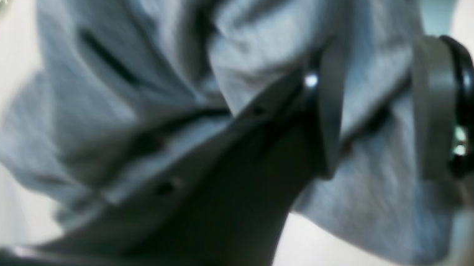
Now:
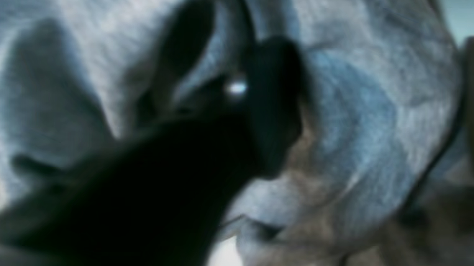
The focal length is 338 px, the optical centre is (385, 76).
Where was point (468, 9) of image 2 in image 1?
out of view
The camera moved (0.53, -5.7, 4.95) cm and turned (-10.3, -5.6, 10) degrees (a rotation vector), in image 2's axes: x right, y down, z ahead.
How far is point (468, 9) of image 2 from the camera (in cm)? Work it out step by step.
Same point in image 1: out of view, so can't triangulate
Depth ≈ 12.4 cm
